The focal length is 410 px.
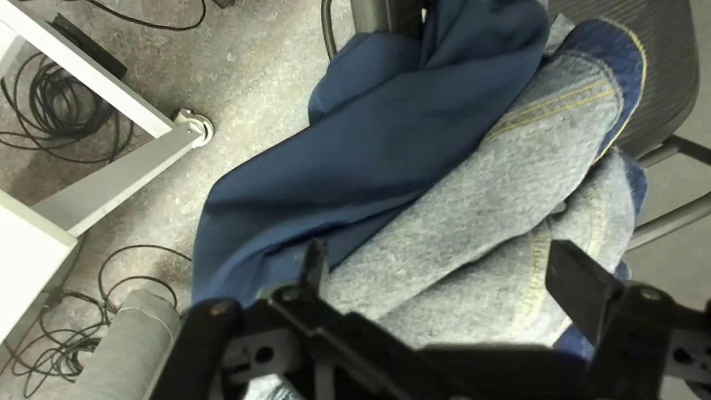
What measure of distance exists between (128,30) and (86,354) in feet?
3.70

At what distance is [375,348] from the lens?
0.09 metres

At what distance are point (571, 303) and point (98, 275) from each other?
1538mm

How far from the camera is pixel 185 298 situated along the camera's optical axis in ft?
4.63

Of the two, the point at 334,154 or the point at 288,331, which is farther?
the point at 334,154

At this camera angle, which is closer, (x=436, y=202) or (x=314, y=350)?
(x=314, y=350)

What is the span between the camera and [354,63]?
228 millimetres

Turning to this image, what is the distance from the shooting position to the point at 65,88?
1.10m

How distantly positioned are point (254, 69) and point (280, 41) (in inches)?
4.17

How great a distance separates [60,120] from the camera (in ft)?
3.72

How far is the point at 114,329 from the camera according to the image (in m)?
1.21

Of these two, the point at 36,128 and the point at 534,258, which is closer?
the point at 534,258

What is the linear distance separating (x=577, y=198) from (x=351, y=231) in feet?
0.44

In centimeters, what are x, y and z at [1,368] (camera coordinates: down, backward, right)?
(58.8, -143.7, -125.6)

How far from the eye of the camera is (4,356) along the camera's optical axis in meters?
1.44

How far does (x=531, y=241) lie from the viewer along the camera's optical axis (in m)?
0.23

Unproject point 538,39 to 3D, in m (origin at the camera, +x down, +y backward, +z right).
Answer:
(-0.096, -0.241, 0.106)
